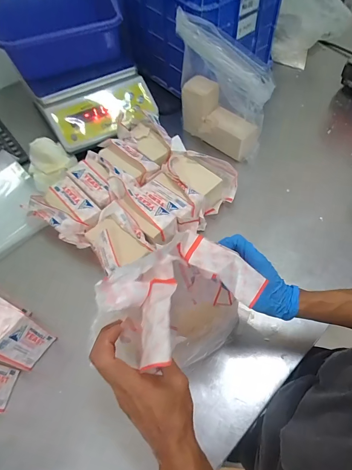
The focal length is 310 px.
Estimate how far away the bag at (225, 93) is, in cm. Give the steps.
Endpoints: (179, 8), (246, 160)
Actual size ≈ 37.0 cm
Size in pixels = √((246 − 179)² + (160 − 8)²) = 166 px
Depth = focal length × actual size / size in pixels = 310 × 37.0 / 166 = 69.1 cm
